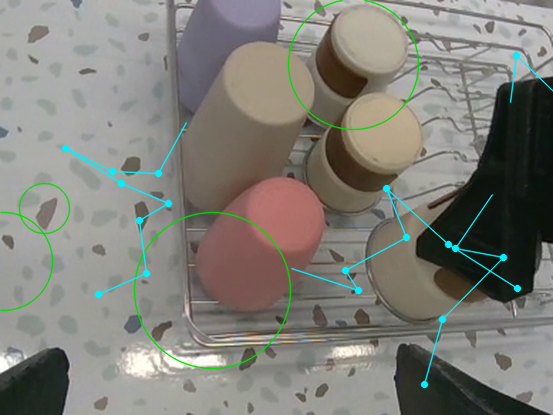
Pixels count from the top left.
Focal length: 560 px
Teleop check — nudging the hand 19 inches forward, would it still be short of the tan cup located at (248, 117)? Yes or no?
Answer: no
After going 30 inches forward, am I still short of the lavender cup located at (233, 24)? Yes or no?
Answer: no
